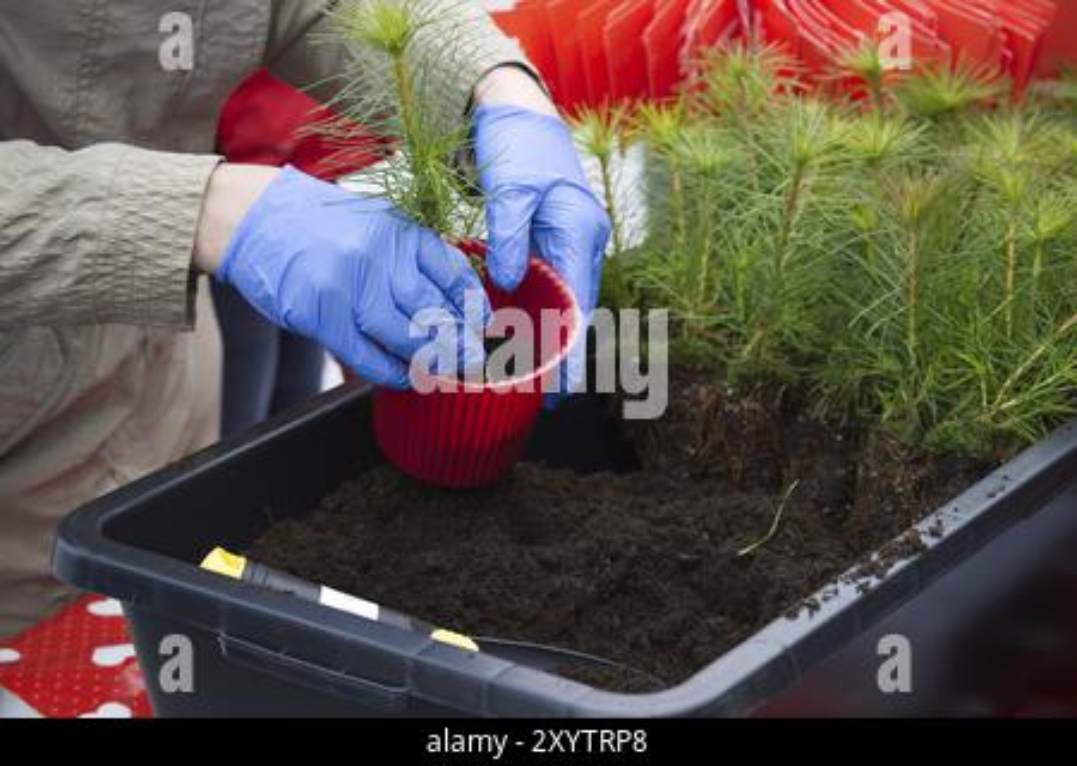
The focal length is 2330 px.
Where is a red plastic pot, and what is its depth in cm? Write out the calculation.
Location: (477, 410)
Endpoints: (412, 475), (568, 288)
Apparent size = √((568 - 412)² + (475 - 288)²) = 244 px
Real size ≈ 14.2 cm
Distance = focal length · real size / apparent size = 2330 · 14.2 / 244 = 135.6 cm
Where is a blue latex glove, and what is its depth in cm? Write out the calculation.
Location: (539, 209)
Endpoints: (506, 106), (577, 386)
Apparent size = √((577 - 506)² + (386 - 106)²) = 289 px
Real size ≈ 18.2 cm
Distance = focal length · real size / apparent size = 2330 · 18.2 / 289 = 146.7 cm
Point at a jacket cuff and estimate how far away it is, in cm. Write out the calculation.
Location: (151, 238)
Endpoints: (137, 324), (166, 154)
Apparent size = √((166 - 137)² + (324 - 154)²) = 172 px
Real size ≈ 10.1 cm
Distance = focal length · real size / apparent size = 2330 · 10.1 / 172 = 136.8 cm
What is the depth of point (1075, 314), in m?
1.367
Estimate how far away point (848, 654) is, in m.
1.206
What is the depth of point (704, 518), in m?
1.391
